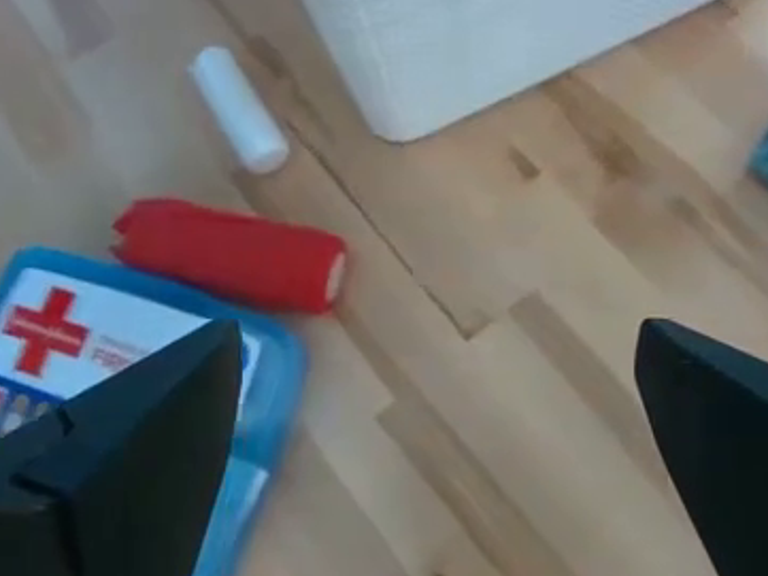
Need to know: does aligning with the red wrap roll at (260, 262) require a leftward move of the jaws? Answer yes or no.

yes

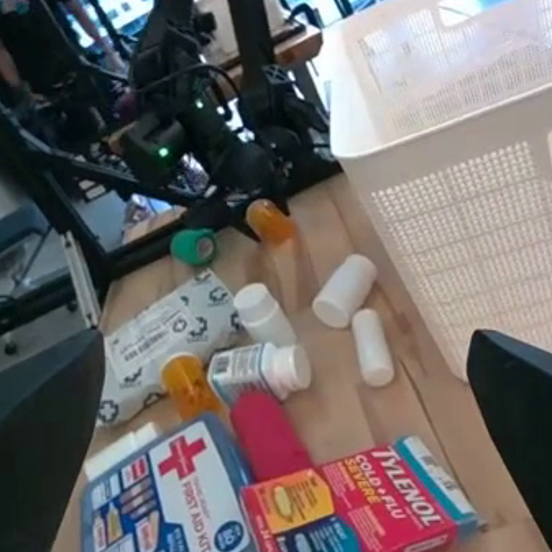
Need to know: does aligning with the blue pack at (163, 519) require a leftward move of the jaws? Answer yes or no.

yes

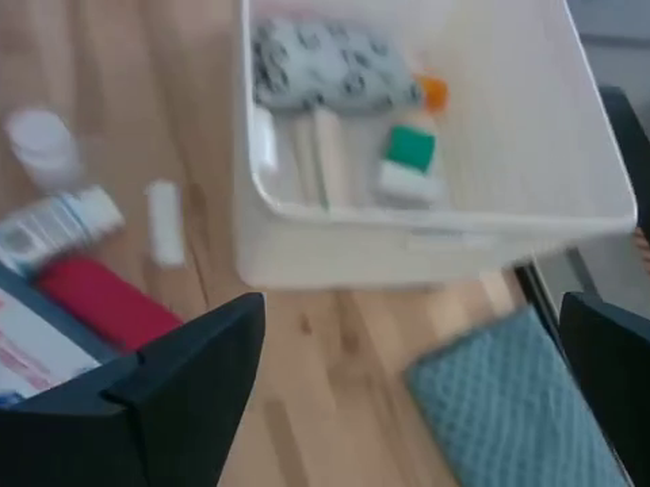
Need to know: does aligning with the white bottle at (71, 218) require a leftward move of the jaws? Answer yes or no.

yes

